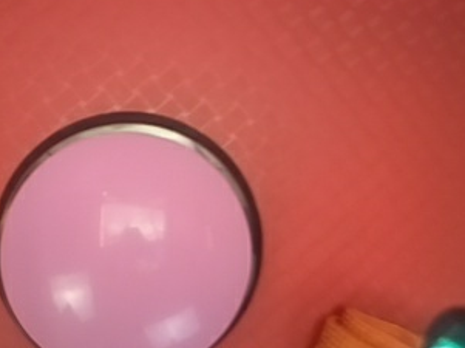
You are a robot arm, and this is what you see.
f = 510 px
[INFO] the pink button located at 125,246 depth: 147 mm
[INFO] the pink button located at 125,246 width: 77 mm
